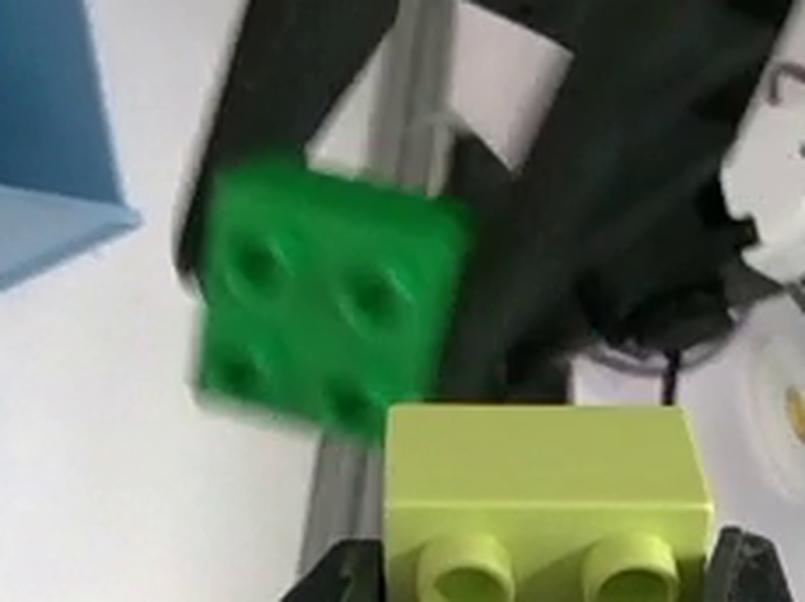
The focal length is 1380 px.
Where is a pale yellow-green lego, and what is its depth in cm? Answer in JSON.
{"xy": [544, 526], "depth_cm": 13.2}
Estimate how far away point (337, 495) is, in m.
0.534
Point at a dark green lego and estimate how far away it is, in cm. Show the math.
Position in the image: (334, 271)
Edges: (204, 267), (444, 331)
Span in the image = sqrt((444 - 204)**2 + (331 - 267)**2) = 248 px
Actual span ~ 3.3 cm
Distance from the camera = focal length * actual span / span in the image = 1380 * 3.3 / 248 = 18.4 cm
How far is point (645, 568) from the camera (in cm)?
13.0
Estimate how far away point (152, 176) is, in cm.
49.3
